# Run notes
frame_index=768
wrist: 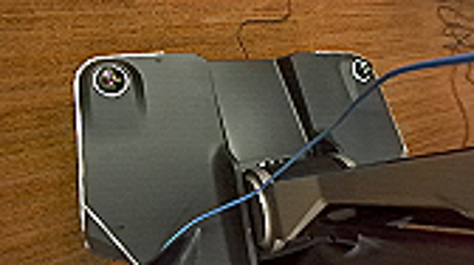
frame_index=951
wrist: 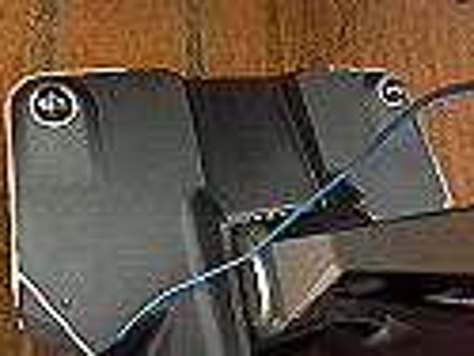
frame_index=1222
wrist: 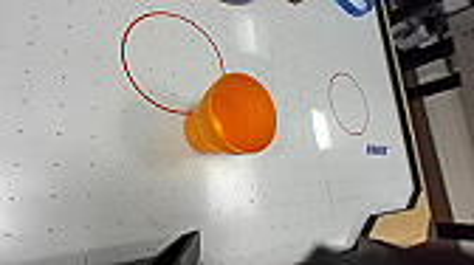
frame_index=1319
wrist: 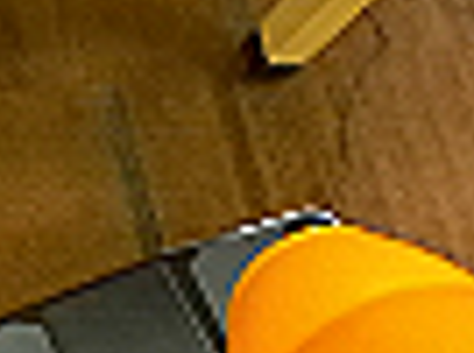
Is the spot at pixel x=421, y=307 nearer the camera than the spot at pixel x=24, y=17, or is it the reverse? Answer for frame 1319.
the spot at pixel x=421, y=307
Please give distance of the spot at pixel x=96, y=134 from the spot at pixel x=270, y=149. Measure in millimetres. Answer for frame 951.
252 mm
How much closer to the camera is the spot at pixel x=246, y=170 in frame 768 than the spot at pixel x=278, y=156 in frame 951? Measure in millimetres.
141 mm
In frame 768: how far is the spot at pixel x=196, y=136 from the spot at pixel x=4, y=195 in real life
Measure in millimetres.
495 mm
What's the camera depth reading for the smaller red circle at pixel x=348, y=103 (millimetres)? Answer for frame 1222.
495 mm
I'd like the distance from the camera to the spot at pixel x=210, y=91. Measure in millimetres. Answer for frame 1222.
225 mm
